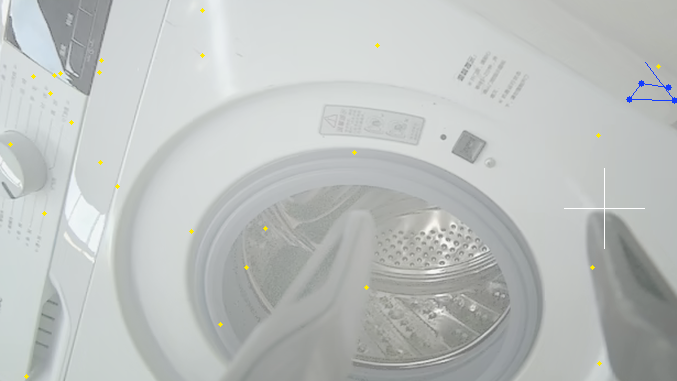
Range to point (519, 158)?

Point (519, 158) sits about 16.8 inches away.

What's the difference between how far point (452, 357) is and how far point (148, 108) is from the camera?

6.6 inches.

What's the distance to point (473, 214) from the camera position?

I'd say 18.2 inches.

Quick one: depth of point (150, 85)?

Roughly 18.1 inches from the viewpoint.

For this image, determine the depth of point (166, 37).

Depth: 17.2 inches.

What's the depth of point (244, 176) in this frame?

I'd estimate 19.5 inches.

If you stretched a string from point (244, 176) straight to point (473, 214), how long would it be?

Roughly 7.8 inches.

